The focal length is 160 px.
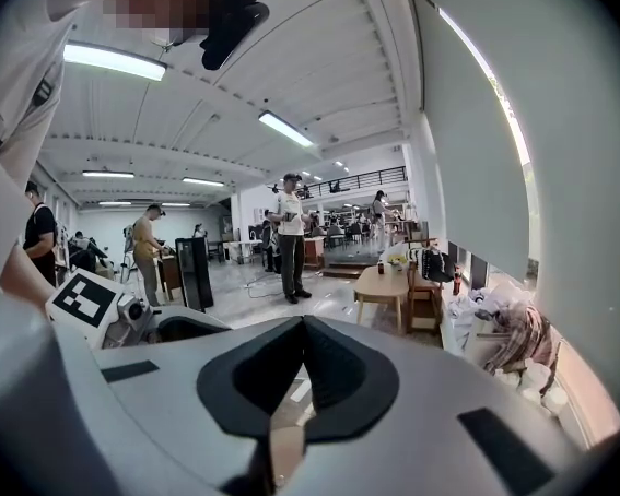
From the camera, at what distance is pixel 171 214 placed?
14.504ft

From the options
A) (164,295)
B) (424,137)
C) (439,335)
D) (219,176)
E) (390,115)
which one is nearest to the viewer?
(439,335)

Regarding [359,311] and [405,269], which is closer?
[359,311]

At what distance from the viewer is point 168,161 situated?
2749 millimetres

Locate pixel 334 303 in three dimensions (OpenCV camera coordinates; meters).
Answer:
(0.331, 0.762, 2.218)

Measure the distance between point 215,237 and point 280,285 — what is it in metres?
3.331

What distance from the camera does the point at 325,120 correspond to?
2376 millimetres

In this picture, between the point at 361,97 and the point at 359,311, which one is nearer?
the point at 359,311

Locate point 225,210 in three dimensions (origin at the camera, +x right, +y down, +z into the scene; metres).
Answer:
(-2.805, -1.230, 5.003)

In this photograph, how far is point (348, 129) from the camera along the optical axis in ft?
8.805

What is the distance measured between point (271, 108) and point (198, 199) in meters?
4.117

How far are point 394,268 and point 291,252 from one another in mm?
1328

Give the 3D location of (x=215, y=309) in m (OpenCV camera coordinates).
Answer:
(-1.362, 0.925, 2.152)

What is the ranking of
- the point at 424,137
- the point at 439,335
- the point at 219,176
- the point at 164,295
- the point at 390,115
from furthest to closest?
the point at 219,176
the point at 164,295
the point at 390,115
the point at 424,137
the point at 439,335

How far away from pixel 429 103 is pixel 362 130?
5.505 ft

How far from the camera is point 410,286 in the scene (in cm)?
131.8

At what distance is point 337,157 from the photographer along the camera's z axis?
11.284 feet

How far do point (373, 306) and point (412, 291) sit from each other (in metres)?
0.786

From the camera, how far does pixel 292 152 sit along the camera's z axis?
11.543ft

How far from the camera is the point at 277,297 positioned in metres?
2.556

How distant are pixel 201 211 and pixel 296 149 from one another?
3722 millimetres

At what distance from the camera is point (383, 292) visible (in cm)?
131.3
